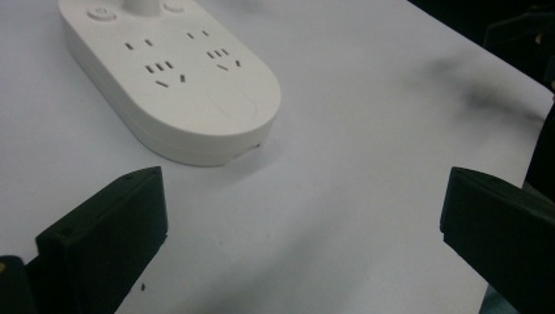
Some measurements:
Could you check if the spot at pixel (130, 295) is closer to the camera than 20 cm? yep
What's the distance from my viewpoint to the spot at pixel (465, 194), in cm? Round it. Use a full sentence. The spot at pixel (465, 194) sits 8 cm from the camera.
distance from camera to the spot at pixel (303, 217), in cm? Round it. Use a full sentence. Relative to the camera, the spot at pixel (303, 217) sits at a depth of 17 cm.
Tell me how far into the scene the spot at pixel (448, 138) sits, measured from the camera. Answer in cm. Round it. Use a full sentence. The spot at pixel (448, 138) lies at roughly 28 cm from the camera.
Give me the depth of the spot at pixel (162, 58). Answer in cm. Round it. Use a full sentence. From the viewpoint of this photo, the spot at pixel (162, 58) is 18 cm away.
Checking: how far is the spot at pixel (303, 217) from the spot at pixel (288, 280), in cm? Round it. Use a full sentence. The actual distance between the spot at pixel (303, 217) and the spot at pixel (288, 280) is close to 4 cm.
